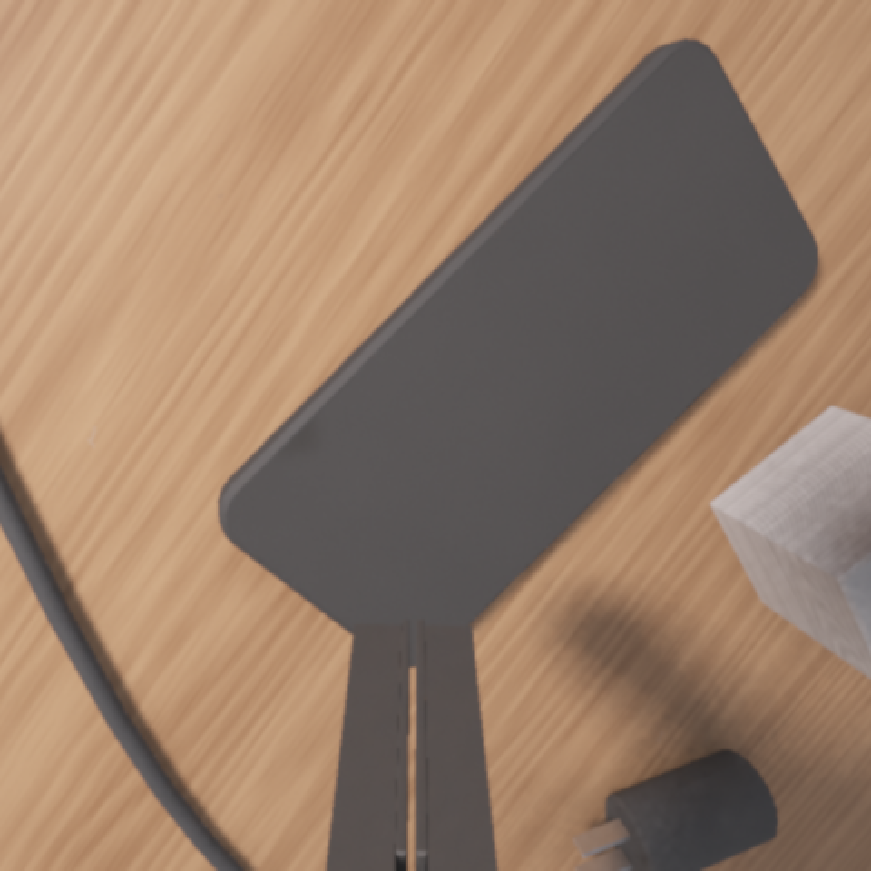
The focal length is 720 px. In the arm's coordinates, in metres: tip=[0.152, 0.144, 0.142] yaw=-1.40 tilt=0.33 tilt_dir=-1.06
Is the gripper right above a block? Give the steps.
Block: pixel (861, 539)
Spot straight below the gripper: (333, 506)
Error right in the image ≈ 0.119 m
Error up in the image ≈ -0.010 m
Image right, in the arm's axes = (cos(yaw), sin(yaw)) = (cos(-1.40), sin(-1.40)) = (0.170, -0.985)
Image up, in the arm's axes = (-sin(yaw), cos(yaw)) = (0.985, 0.170)
Move = error right * image right + error up * image up = 0.119 * (0.170, -0.985) + (-0.010) * (0.985, 0.170) = (0.010, -0.119) m
Goal = tip + move = (0.152, 0.144) + (0.010, -0.119) = (0.162, 0.025) m
Distance to move = sqrt(0.010^2 + (-0.119)^2) = 0.119 m
Lined up (within 0.02 m)? 0.119 >= 0.02, so no
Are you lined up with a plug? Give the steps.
Plug: pixel (685, 819)
Spot straight below the gripper: (333, 506)
Error right in the image ≈ 0.100 m
Error up in the image ≈ -0.110 m
Image right, in the arm's axes = (cos(yaw), sin(yaw)) = (cos(-1.40), sin(-1.40)) = (0.170, -0.985)
Image up, in the arm's axes = (-sin(yaw), cos(yaw)) = (0.985, 0.170)
Move = error right * image right + error up * image up = 0.100 * (0.170, -0.985) + (-0.110) * (0.985, 0.170) = (-0.091, -0.117) m
Goal = tip + move = (0.152, 0.144) + (-0.091, -0.117) = (0.061, 0.027) m
Distance to move = sqrt((-0.091)^2 + (-0.117)^2) = 0.148 m
Lined up (within 0.02 m)? 0.148 >= 0.02, so no
